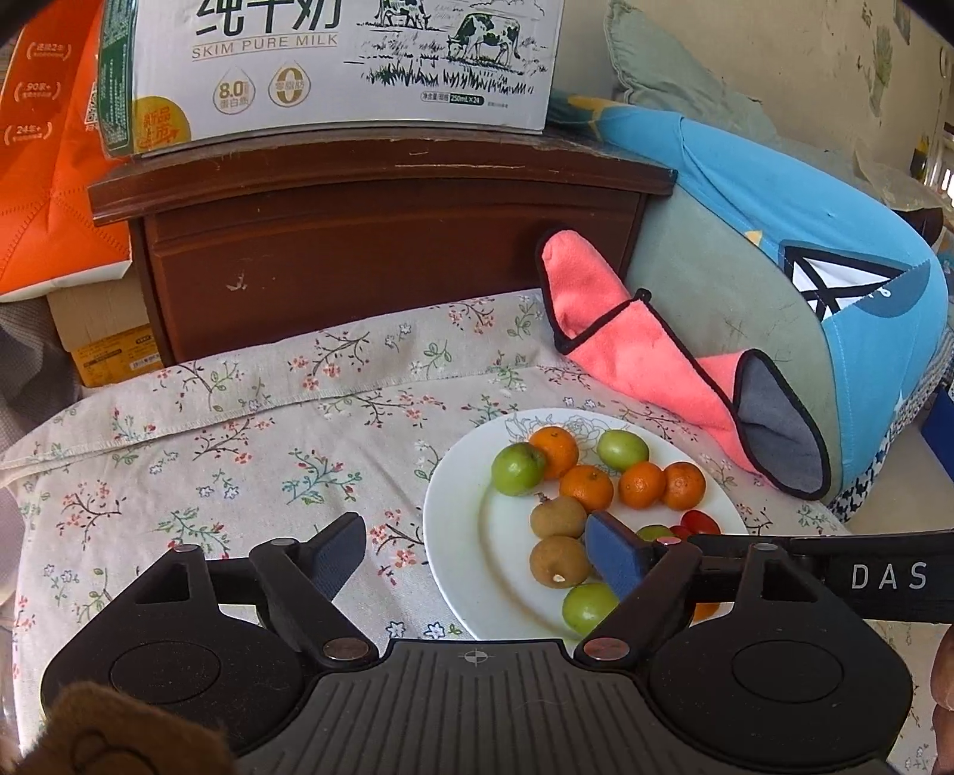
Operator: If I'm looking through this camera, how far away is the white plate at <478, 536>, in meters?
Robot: 0.228 meters
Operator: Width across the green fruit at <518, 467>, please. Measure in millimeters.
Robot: 28 millimeters
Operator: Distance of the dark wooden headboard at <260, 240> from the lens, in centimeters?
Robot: 26.0 centimeters
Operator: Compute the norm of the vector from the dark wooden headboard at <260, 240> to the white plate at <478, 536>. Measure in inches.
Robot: 9.3 inches
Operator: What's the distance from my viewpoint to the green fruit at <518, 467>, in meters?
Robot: 0.243 meters
